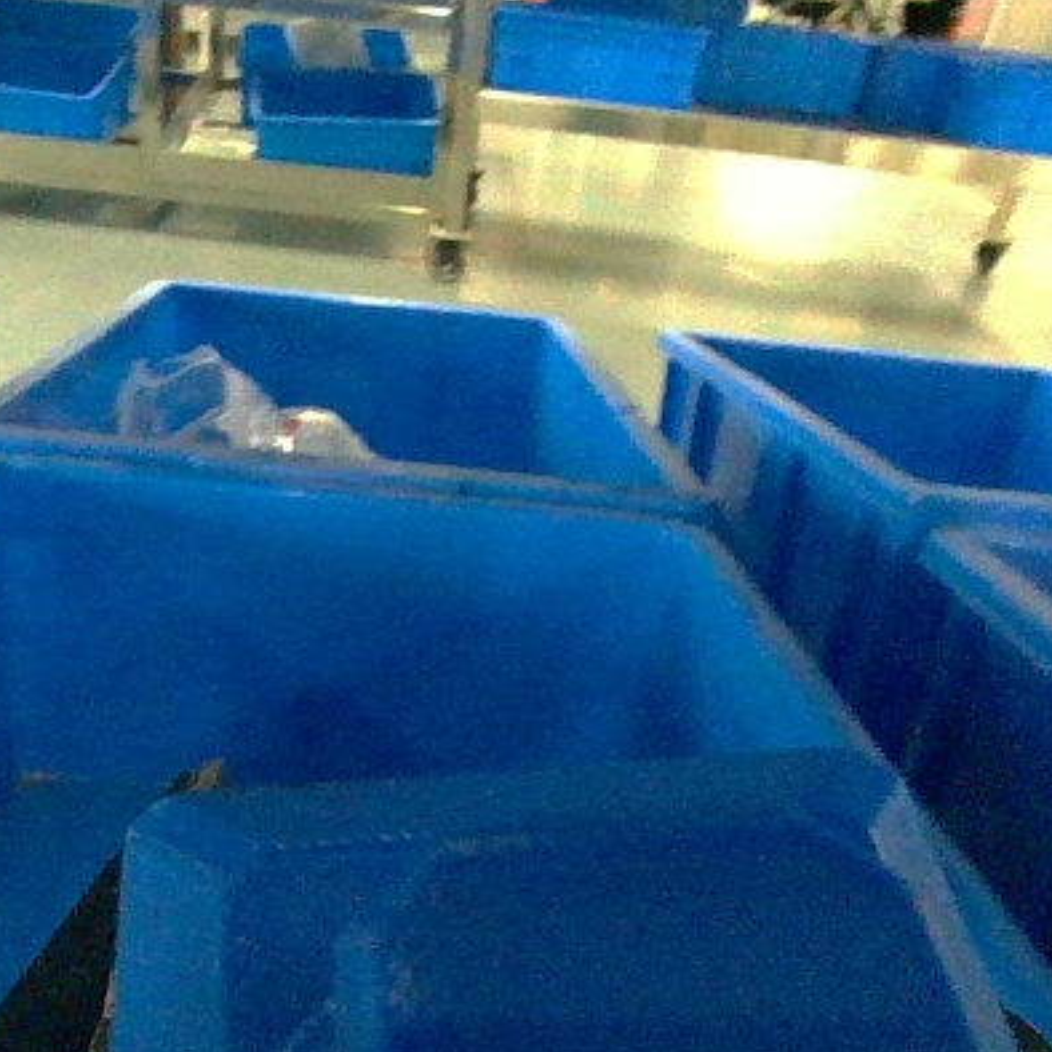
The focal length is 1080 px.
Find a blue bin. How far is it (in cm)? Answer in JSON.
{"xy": [538, 399], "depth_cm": 88.4}
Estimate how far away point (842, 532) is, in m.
0.560
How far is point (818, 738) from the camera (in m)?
0.322
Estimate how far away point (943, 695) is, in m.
0.464
